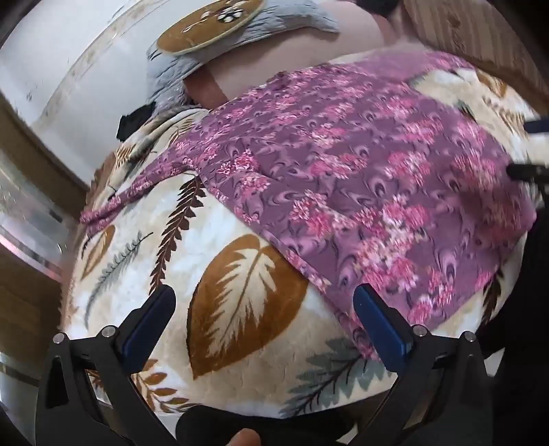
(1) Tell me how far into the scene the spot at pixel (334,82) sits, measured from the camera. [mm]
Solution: The spot at pixel (334,82) sits about 276 mm away.
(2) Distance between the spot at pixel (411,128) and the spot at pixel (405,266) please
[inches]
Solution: 6.1 in
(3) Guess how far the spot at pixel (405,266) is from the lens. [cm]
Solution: 11.1 cm.
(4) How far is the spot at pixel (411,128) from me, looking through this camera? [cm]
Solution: About 16.5 cm.
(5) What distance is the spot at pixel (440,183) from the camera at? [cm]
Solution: Looks like 12.5 cm.
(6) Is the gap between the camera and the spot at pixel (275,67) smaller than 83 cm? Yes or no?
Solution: yes
